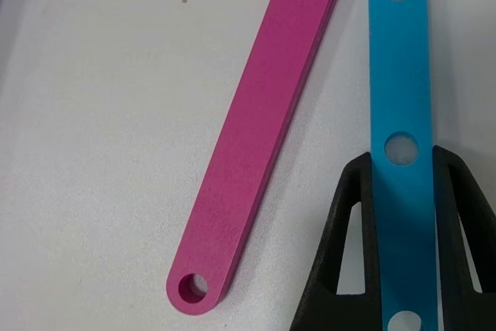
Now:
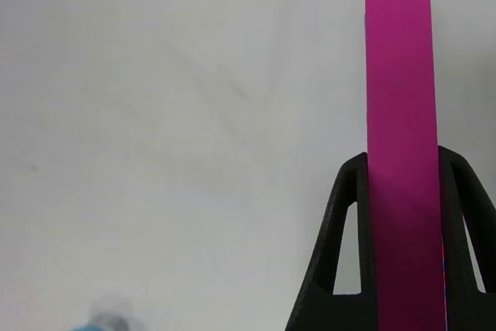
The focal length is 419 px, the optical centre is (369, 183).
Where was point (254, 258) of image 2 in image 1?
out of view
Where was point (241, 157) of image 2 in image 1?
out of view
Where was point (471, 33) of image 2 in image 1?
out of view
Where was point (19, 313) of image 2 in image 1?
out of view
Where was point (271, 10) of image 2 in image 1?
out of view
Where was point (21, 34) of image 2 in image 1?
out of view
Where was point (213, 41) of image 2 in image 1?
out of view
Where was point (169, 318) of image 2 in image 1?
out of view
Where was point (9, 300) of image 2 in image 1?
out of view
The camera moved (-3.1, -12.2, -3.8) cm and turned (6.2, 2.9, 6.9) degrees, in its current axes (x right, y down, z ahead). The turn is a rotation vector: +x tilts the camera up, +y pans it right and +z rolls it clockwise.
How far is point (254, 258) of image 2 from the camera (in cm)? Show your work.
Same point in image 1: out of view, so can't triangulate
Depth ~ 18.7 cm
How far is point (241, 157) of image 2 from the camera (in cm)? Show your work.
Same point in image 1: out of view, so can't triangulate
Depth ~ 19.4 cm
